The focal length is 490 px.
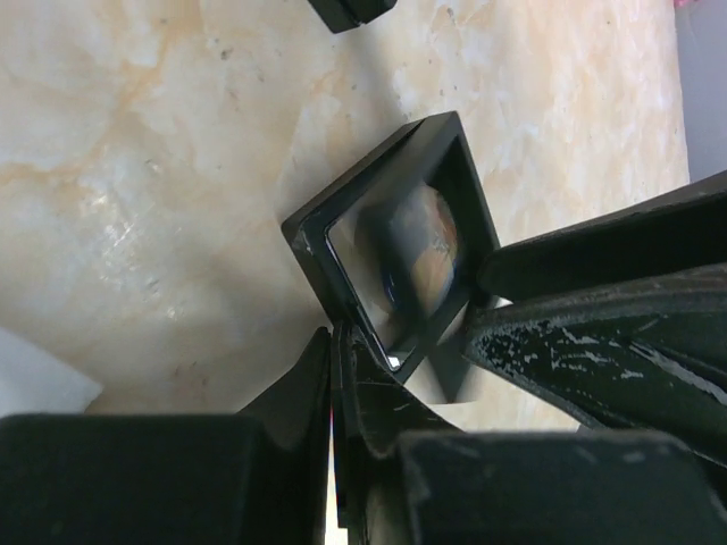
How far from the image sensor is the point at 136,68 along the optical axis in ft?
0.359

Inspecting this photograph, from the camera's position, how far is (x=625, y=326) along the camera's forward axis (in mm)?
103

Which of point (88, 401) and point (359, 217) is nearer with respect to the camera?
point (88, 401)

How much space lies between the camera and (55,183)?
0.323 ft

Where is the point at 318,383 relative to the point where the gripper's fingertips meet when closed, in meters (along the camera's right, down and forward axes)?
(-0.001, 0.003, -0.050)

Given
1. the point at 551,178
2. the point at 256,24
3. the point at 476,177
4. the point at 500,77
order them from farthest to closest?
the point at 551,178, the point at 500,77, the point at 476,177, the point at 256,24

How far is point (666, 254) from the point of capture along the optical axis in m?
0.133

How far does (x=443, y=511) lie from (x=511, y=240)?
8.56 inches

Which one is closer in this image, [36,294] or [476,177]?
[36,294]

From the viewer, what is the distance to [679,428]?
0.109m

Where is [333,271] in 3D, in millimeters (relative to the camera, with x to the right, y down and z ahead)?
(-9, 0, 139)

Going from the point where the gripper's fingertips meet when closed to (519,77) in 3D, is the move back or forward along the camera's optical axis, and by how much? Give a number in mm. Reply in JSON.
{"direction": "forward", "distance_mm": 85}

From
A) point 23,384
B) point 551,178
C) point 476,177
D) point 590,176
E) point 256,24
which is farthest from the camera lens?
point 590,176

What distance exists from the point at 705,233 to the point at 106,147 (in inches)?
5.76

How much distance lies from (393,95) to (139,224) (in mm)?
101

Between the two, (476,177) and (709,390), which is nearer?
(709,390)

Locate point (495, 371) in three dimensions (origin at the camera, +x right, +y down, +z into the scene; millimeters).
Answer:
(32, 25, 123)

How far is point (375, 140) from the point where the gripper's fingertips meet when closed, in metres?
0.068

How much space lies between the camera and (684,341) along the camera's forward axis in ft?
0.327

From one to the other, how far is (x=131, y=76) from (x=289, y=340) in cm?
8.0

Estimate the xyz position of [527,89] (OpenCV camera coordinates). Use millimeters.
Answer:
(79, -89, 241)

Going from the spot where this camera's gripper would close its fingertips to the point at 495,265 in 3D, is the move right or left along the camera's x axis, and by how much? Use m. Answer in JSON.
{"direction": "right", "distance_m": 0.048}

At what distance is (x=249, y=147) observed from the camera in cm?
13.2

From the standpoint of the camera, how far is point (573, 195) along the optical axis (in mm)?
285

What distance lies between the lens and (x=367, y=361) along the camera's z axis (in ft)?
0.369

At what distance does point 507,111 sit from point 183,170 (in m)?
0.162

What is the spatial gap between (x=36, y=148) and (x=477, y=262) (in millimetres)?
145
